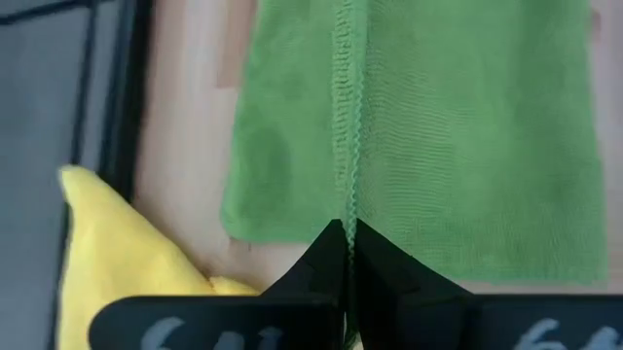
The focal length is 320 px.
The point at 271,171 sits 21.0 centimeters from the camera.
Of the point at 457,212 and the point at 215,20, the one nearer the lens is the point at 457,212.
The z-distance from the camera to the point at 153,16 is 26.4 centimeters.
Straight-line distance, the point at 457,212 to the point at 256,332: 15.8 centimeters.
The vector from the point at 186,173 to the point at 271,171 has a length of 7.2 centimeters.
The point at 186,173 lies at roughly 23.5 centimeters from the camera.
